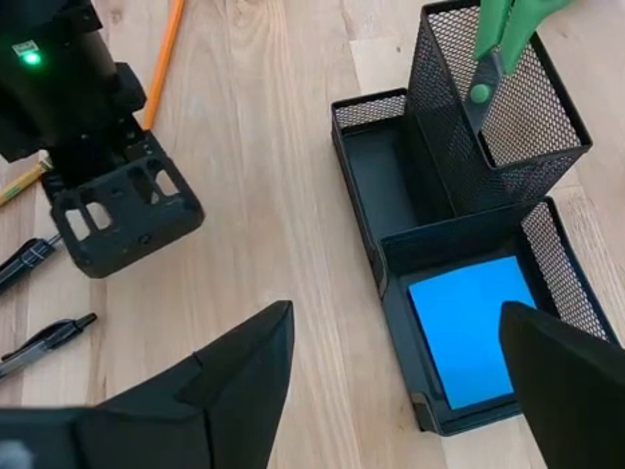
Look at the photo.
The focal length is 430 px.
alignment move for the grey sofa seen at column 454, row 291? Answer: grey sofa not found
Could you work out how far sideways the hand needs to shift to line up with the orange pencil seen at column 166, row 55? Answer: left: 0.15 m
